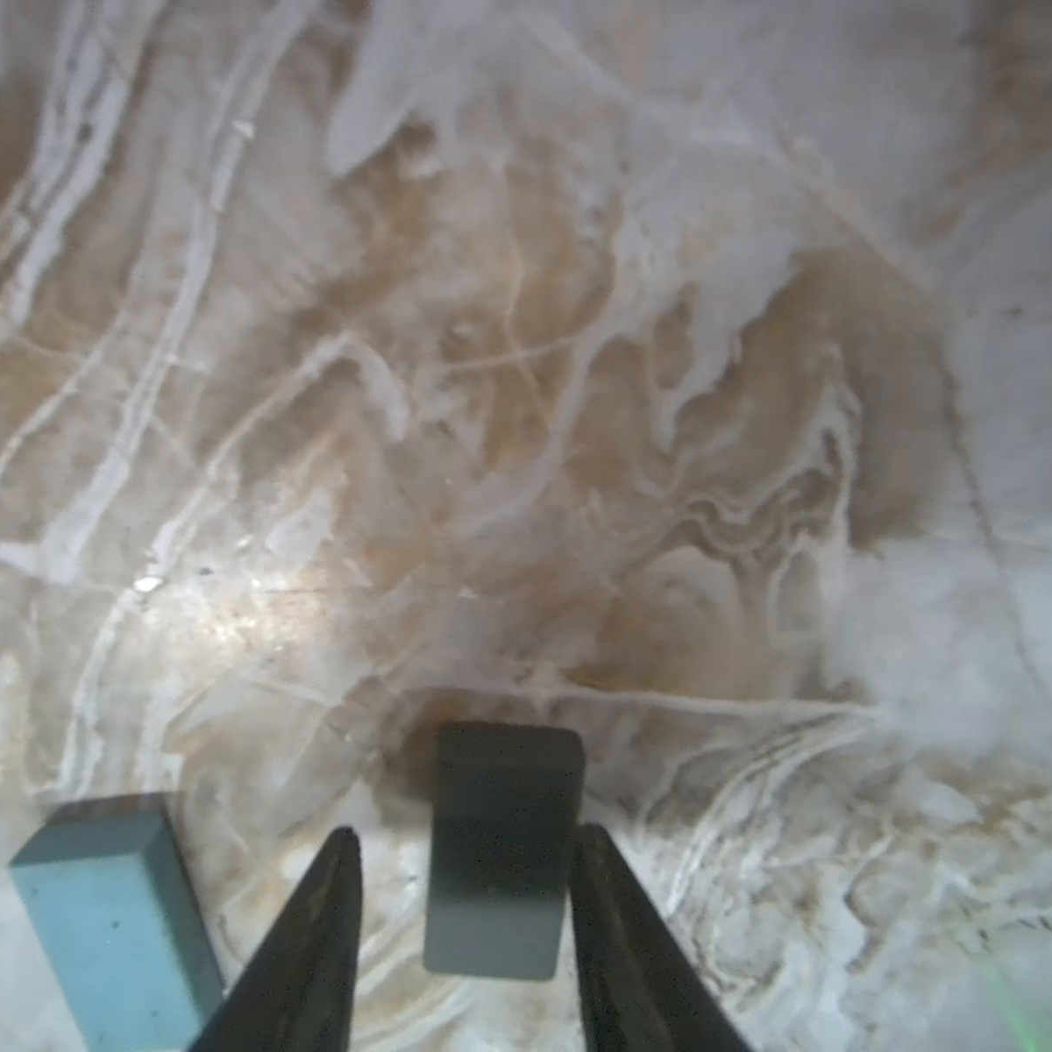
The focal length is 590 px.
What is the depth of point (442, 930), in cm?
10.2
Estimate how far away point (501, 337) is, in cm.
8.6
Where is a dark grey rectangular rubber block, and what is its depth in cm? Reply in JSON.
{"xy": [519, 904], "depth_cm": 10.0}
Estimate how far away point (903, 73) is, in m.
0.08
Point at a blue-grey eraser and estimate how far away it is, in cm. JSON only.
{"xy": [98, 870], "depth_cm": 10.2}
